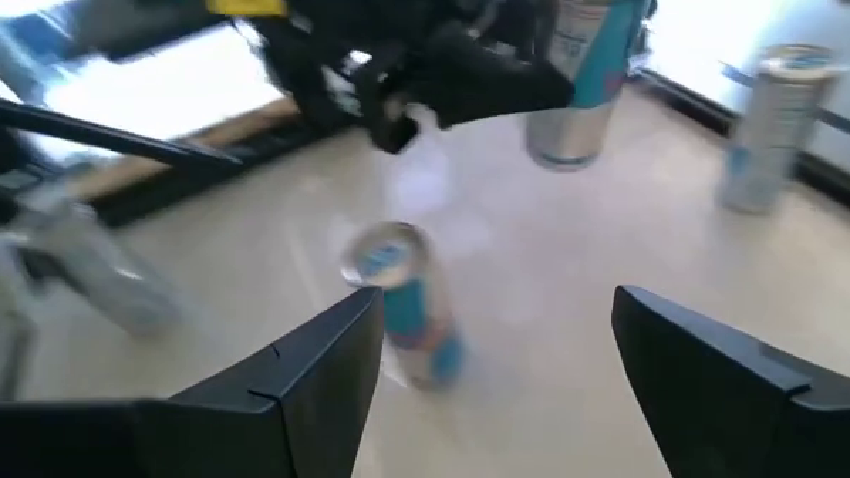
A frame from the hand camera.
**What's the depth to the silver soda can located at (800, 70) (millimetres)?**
Approx. 327mm.

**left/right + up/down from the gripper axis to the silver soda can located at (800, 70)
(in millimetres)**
Right: 233mm, then up: 45mm.

